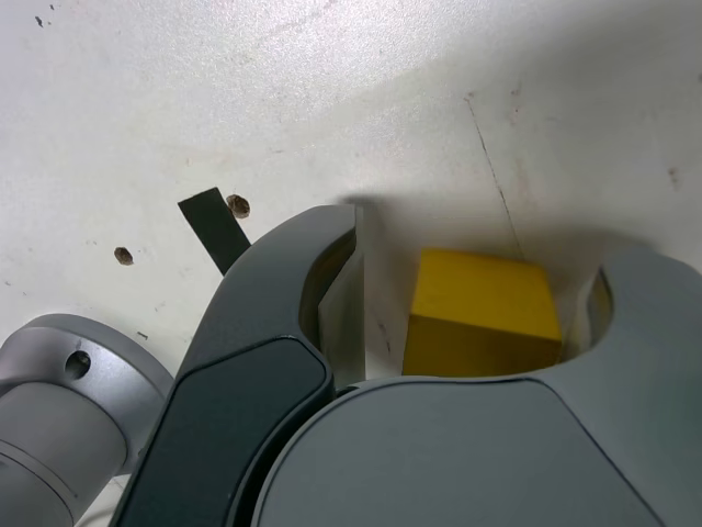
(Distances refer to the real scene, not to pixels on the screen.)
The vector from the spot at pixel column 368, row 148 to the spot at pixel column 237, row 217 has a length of 56 millimetres.
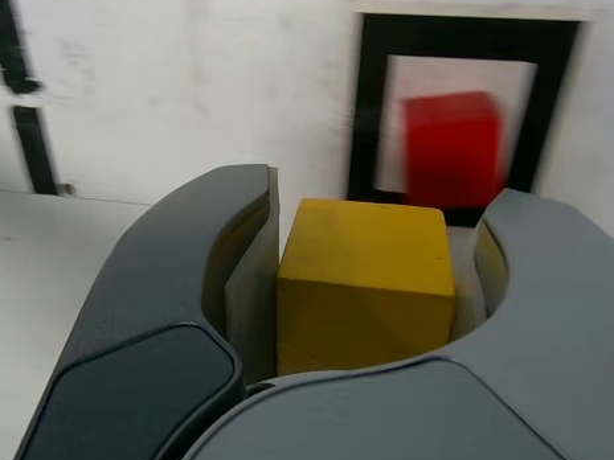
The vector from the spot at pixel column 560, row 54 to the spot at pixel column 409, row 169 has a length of 83 millimetres.
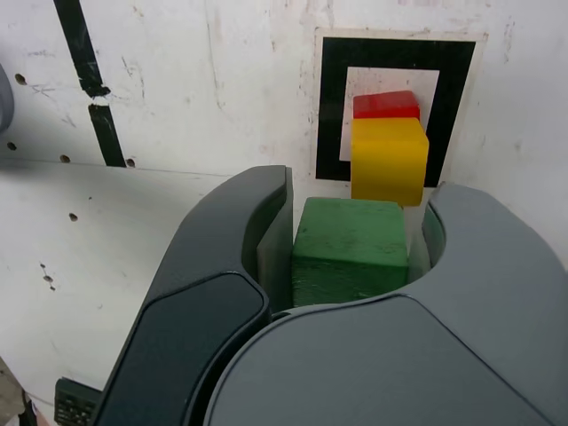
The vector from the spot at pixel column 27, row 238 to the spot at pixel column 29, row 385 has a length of 364 millimetres.
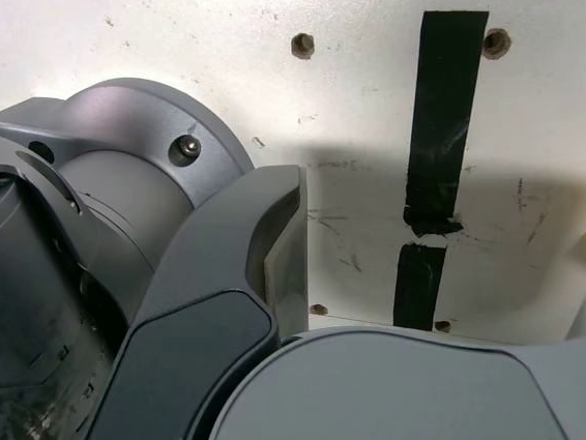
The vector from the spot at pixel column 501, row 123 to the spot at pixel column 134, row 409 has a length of 137 millimetres.
